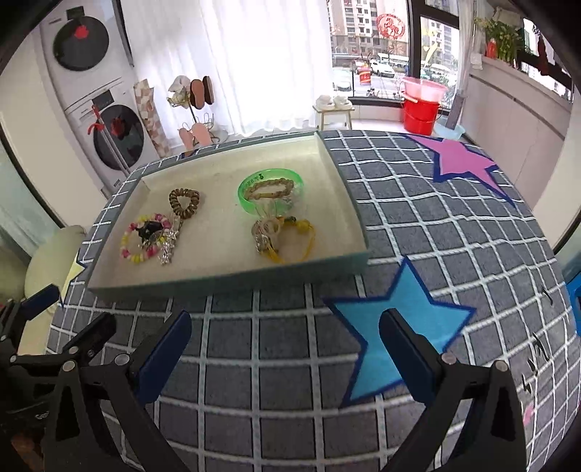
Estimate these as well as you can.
(1) Along the viewing direction, how far away is the pink star at (461, 160) (cm)? A rough figure will do. Return JSON.
Solution: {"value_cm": 26}
(2) What depth would a depth sensor at the camera report for the surface at (465, 240) (cm)? A rough figure will do. Return JSON.
Solution: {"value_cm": 18}
(3) The surface at (462, 255) or the surface at (166, 151): which one is nearer the camera? Return JSON.
Solution: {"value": "surface at (462, 255)"}
(4) Which one is more distant from the lens: the blue star at (420, 312) or the surface at (222, 219)? Return JSON.
Solution: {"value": "surface at (222, 219)"}
(5) Compute the depth of the surface at (219, 133) in camera coordinates. Give it in cm. A rough figure will do. Return JSON.
Solution: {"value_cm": 167}
(6) Quick one: depth of the surface at (398, 348) (cm)? A rough figure will do. Return JSON.
Solution: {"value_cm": 8}
